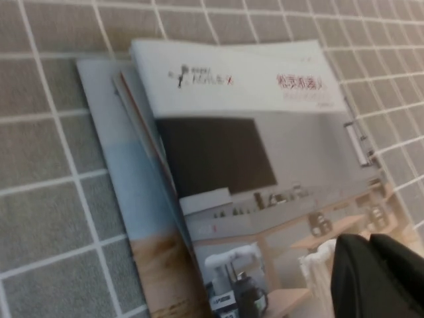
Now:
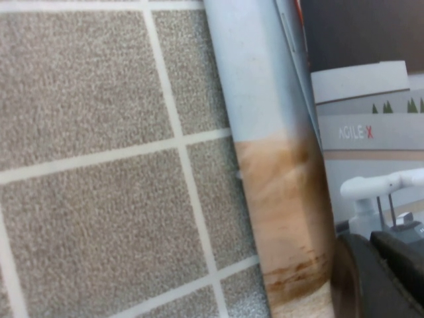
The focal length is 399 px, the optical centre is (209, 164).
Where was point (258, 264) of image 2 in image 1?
[147, 308]
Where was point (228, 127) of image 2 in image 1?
[125, 233]
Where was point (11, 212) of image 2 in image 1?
[10, 292]
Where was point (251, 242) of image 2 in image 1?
[142, 297]
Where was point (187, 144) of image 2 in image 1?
[102, 246]
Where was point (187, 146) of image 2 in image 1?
[102, 247]
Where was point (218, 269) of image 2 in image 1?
[122, 313]
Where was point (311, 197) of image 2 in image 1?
[178, 266]
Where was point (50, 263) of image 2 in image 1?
[30, 316]
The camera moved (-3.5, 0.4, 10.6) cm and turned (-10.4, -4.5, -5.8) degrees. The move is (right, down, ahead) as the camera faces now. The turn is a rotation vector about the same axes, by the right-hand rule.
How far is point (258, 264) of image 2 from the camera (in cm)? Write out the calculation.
In image 1: (147, 308)
Lens distortion: small
Corrected for the turn = (147, 308) rotated by (10.4, 4.5, 5.8) degrees = (171, 225)
Disparity in x = 171 - 258 = -87 px
Pixels from centre = 171 - 209 = -38 px
Depth = (focal length × move right - pixels from centre × move ahead) / disparity = (399 × (-3.5) - (-38) × 10.6) / (-87) = (-1396.5 - (-402.8)) / (-87) = -993.7 / (-87) = 11.4 cm
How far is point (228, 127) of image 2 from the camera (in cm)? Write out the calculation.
In image 1: (125, 233)
Lens distortion: small
Corrected for the turn = (125, 233) rotated by (10.4, 4.5, 5.8) degrees = (155, 153)
Disparity in x = 155 - 228 = -73 px
Pixels from centre = 155 - 209 = -54 px
Depth = (focal length × move right - pixels from centre × move ahead) / disparity = (399 × (-3.5) - (-54) × 10.6) / (-73) = (-1396.5 - (-572.4)) / (-73) = -824.1 / (-73) = 11.3 cm
